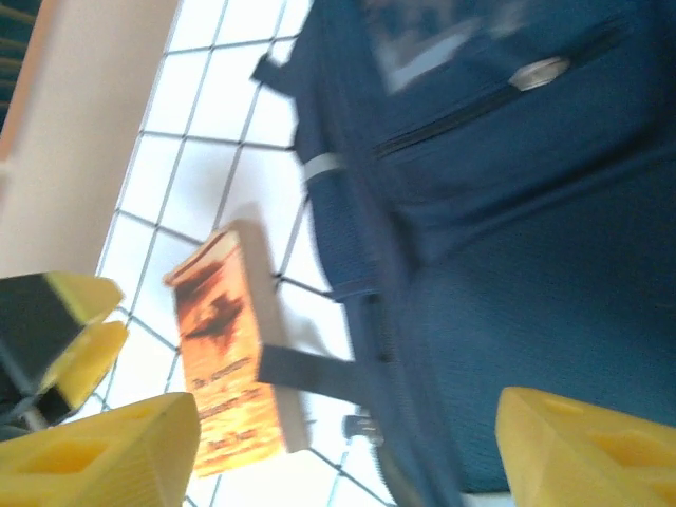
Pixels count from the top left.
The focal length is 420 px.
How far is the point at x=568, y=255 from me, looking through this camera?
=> Approx. 145 millimeters.
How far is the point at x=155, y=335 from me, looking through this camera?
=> Approx. 412 millimeters.
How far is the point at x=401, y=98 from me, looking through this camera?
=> Approx. 206 millimeters.
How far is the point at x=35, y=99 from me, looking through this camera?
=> Approx. 483 millimeters.
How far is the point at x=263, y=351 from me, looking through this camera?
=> Approx. 272 millimeters.
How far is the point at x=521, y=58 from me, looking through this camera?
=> Approx. 175 millimeters.
